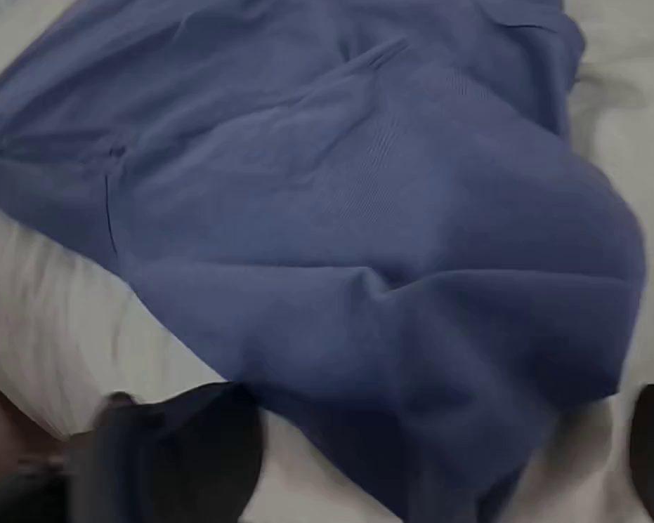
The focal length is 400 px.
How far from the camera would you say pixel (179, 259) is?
15.8cm
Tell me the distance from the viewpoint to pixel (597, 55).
14.9cm
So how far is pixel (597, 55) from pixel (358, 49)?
12.5cm
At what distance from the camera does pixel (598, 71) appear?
13.9cm
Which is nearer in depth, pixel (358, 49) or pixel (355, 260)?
Pixel (355, 260)
